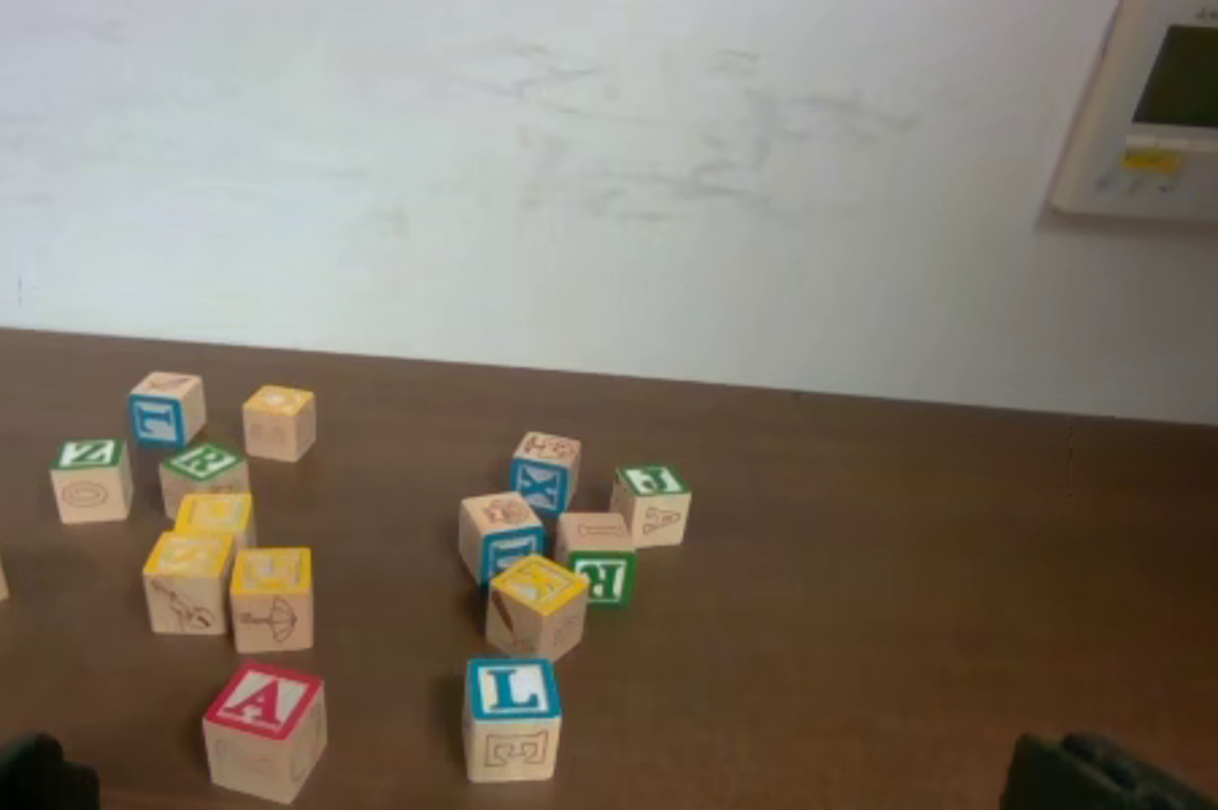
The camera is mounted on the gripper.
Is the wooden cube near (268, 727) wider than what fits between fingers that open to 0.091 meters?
No

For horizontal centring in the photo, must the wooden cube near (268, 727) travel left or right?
Right

